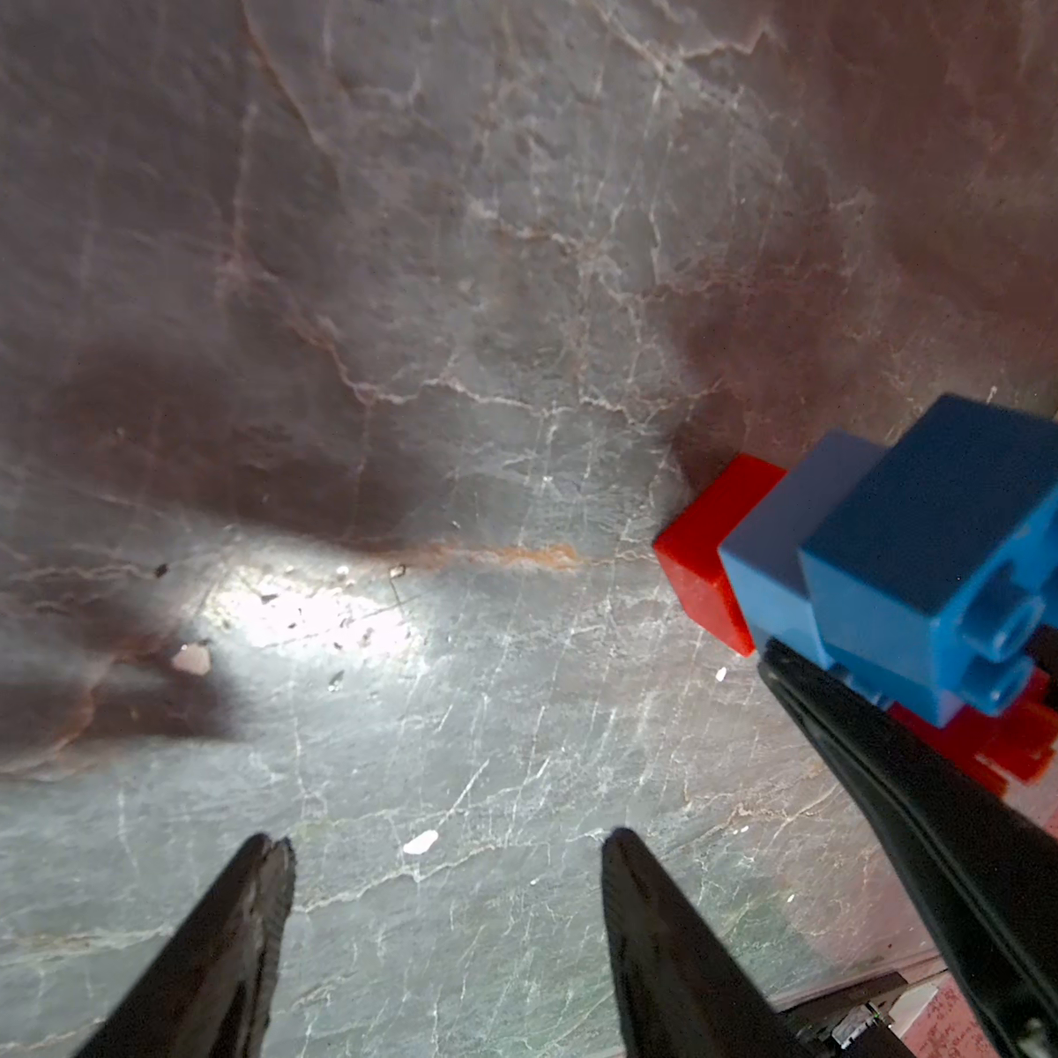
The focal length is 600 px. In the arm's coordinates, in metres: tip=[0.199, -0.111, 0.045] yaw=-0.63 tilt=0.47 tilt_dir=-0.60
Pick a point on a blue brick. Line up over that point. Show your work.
Blue brick: pixel (949, 560)
Where the gripper would land: (365, 717)
Gap right in the image ≈ 0.061 m
Gap up in the image ≈ 0.049 m
Image right, in the arm's axes = (cos(yaw), sin(yaw)) = (cos(-0.63), sin(-0.63)) = (0.808, -0.589)
Image up, in the arm's axes = (-sin(yaw), cos(yaw)) = (0.589, 0.808)
Move = gap right × image right + gap up × image up = 0.061 × (0.808, -0.589) + 0.049 × (0.589, 0.808) = (0.078, 0.004) m
Goal = tip + move = (0.199, -0.111) + (0.078, 0.004) = (0.277, -0.107) m
Distance to move = √(0.078² + 0.004²) = 0.078 m
Lined up to begin with (within 0.02 m)? 0.078 ≥ 0.02, so no
